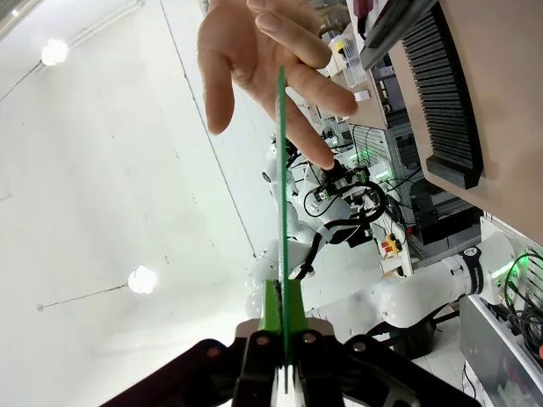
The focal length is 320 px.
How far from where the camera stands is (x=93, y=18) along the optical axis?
404.5cm

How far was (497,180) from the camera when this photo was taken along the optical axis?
454mm

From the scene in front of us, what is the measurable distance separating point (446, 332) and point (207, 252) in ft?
13.42

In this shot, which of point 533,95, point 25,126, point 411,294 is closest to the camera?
point 533,95

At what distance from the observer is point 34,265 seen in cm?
397.6

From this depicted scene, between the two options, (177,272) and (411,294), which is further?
(177,272)

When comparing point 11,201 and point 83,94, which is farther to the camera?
point 83,94

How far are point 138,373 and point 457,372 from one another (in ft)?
13.63

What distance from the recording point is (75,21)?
3916mm

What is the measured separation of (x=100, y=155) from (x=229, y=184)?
2.37 m

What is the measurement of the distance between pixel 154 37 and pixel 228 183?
2806 millimetres

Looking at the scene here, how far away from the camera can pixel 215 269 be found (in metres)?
5.62

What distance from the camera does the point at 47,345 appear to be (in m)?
3.72

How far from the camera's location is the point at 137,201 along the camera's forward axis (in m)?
5.19

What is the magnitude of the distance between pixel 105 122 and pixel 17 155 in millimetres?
1705

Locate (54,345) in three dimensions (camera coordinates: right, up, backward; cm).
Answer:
(-348.8, -225.9, -384.9)

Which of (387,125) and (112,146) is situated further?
(112,146)

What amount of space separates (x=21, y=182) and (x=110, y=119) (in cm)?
189.3

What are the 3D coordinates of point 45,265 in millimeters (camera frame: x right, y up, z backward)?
(-3714, -984, -4175)

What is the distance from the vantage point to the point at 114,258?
5421 millimetres

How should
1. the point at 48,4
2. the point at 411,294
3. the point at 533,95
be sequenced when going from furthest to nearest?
the point at 48,4 → the point at 411,294 → the point at 533,95

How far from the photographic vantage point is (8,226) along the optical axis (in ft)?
12.01

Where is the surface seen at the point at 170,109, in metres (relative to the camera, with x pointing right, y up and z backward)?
(-1.641, 1.540, -4.833)
